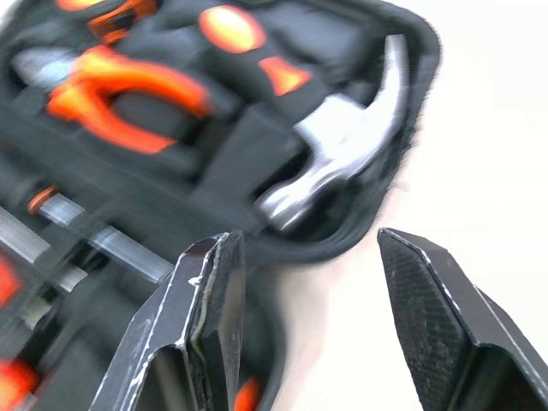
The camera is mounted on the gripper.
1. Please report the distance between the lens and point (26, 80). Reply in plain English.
Somewhere near 18.4 centimetres.
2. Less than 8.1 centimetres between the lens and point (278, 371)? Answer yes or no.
No
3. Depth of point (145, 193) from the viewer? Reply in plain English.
About 15.4 centimetres.
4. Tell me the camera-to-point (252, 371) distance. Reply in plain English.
13.7 centimetres from the camera.
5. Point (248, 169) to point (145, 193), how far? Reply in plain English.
roughly 4.8 centimetres
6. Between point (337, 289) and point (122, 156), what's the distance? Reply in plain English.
Straight line: 11.8 centimetres.
